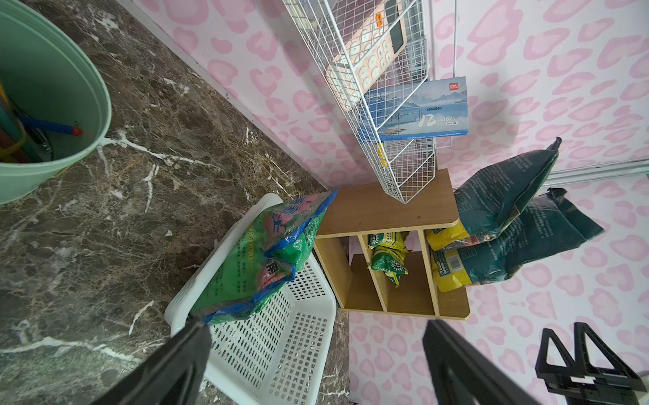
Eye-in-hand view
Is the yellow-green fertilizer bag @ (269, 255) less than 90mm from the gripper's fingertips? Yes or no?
no
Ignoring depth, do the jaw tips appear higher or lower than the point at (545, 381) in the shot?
higher
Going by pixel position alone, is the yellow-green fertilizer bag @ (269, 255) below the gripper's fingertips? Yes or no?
no
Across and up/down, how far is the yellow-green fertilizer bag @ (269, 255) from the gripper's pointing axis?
left 61mm and down 99mm
